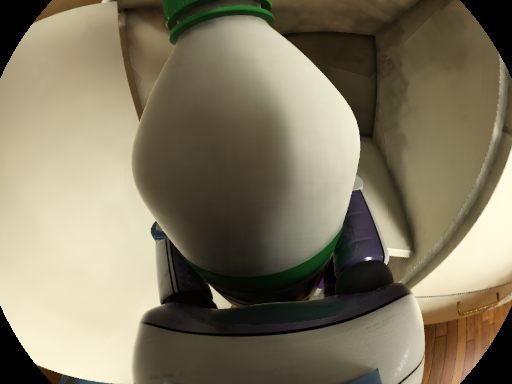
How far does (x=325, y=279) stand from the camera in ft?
0.207

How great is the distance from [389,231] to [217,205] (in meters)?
0.251

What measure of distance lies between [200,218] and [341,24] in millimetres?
495

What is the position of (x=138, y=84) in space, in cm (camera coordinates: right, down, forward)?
(-13.7, -12.6, 13.5)

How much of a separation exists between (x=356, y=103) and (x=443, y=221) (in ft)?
1.420

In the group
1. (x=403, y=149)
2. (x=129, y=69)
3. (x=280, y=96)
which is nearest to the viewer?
(x=280, y=96)

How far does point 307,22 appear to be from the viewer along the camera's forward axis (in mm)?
240

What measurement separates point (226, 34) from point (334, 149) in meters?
0.030

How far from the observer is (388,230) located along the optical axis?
0.180 m

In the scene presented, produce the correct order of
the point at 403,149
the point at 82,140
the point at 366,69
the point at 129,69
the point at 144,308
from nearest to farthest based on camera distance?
the point at 82,140 → the point at 129,69 → the point at 144,308 → the point at 403,149 → the point at 366,69

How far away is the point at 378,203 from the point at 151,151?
29.4cm

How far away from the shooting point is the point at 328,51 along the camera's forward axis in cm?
33.1

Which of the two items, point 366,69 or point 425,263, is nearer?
point 425,263

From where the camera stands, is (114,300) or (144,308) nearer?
(114,300)

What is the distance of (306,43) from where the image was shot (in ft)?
1.112

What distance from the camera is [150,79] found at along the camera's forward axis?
0.482 feet

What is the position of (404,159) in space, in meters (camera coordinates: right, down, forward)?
(0.262, -0.057, 0.212)

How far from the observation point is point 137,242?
0.523ft

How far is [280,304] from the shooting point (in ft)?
0.117

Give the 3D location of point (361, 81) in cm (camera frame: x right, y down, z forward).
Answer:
(30.5, -31.9, 34.6)

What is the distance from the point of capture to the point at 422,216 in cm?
14.3

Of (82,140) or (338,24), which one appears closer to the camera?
(82,140)

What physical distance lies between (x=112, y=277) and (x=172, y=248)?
0.160 m
